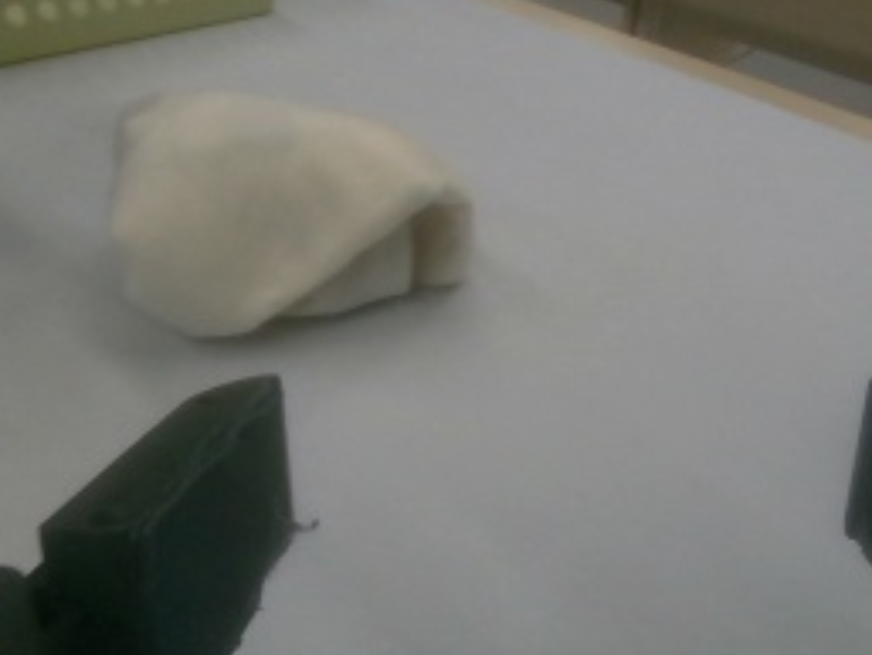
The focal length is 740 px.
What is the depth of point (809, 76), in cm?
159.9
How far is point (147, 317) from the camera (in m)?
0.228
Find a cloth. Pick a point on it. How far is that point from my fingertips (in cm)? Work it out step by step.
Where the fingertips would meet: at (563, 410), depth ≈ 11.2 cm
Cloth: at (276, 215), depth ≈ 20.5 cm
Ahead = object depth − fingertip depth = 20.5 − 11.2 = 9.3 cm
Right of the fingertips ≈ -7.2 cm
Down from the fingertips ≈ -4.9 cm
Straight-line distance = √(ahead² + right² + down²) = √(9.3² + (-7.2)² + (-4.9)²) = 12.7 cm
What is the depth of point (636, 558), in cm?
17.8
